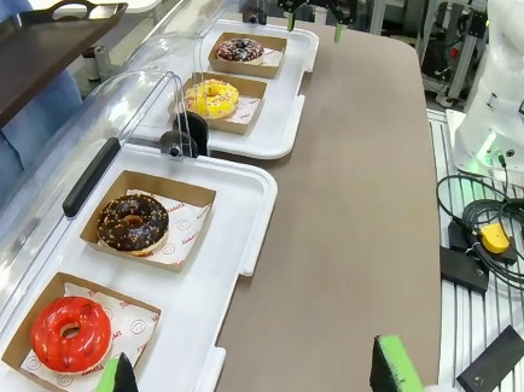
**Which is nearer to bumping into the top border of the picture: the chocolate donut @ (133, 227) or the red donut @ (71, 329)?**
the chocolate donut

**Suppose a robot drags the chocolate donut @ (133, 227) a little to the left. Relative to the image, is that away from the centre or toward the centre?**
away from the centre

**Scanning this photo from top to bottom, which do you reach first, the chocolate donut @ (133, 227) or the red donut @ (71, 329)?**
the chocolate donut

